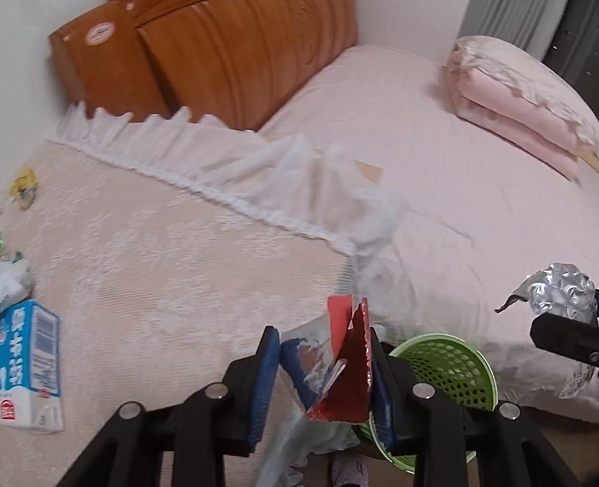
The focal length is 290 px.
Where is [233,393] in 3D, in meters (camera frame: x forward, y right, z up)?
(0.075, -0.020, -0.044)

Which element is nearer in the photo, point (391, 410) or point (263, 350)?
point (391, 410)

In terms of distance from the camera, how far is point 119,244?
9.20 inches

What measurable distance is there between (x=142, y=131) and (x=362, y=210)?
295 millimetres

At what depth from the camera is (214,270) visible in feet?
0.713

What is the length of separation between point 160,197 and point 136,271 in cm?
8.1

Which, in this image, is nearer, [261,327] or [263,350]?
[263,350]

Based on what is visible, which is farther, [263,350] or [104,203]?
[104,203]

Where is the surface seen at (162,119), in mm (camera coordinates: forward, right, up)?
(335, -185, 169)

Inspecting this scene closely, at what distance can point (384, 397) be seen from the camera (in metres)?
0.073

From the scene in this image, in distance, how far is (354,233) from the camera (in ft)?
0.756

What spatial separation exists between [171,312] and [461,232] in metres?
0.664

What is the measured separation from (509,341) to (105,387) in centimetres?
69.4

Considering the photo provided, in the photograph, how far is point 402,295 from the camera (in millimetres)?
554

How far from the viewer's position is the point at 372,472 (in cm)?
72.2

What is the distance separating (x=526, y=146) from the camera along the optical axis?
2.849 ft

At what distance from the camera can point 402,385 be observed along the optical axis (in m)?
0.077

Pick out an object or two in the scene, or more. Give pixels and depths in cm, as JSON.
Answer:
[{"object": "red-and-blue wrapper", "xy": [340, 363], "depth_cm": 9.4}]
